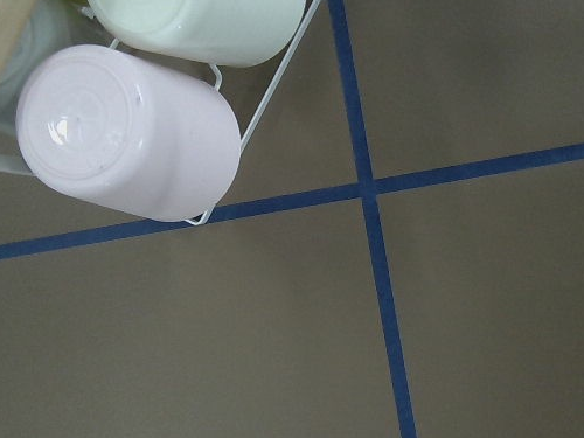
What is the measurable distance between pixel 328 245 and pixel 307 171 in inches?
2.00

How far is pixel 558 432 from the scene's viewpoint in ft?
1.139

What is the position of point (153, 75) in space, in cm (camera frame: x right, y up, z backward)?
(-5.3, 5.5, -21.1)

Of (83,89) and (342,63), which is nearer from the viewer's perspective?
(83,89)

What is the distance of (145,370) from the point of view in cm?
36.6

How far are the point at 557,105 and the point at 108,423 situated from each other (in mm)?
362

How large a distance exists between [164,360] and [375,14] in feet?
0.874

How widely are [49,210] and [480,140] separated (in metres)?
0.289

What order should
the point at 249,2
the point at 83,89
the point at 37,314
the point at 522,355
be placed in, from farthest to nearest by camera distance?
1. the point at 37,314
2. the point at 522,355
3. the point at 249,2
4. the point at 83,89

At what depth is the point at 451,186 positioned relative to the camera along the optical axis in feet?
1.145

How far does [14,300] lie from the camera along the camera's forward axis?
37.2 centimetres

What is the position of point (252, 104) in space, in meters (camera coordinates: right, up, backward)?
(-0.026, 0.075, -0.356)

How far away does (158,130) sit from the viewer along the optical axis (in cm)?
20.3

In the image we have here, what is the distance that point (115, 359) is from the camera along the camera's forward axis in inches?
14.46

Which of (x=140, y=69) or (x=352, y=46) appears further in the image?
(x=352, y=46)

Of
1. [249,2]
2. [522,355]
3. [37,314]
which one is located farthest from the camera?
[37,314]

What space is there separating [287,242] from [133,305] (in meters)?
0.113

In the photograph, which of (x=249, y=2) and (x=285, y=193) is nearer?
(x=249, y=2)

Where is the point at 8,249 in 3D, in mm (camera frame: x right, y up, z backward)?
(-194, -21, -371)

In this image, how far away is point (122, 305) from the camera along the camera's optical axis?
14.41 inches

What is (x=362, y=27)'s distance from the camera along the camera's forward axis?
13.83 inches

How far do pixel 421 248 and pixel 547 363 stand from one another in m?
0.109

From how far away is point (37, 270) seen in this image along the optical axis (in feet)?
1.214
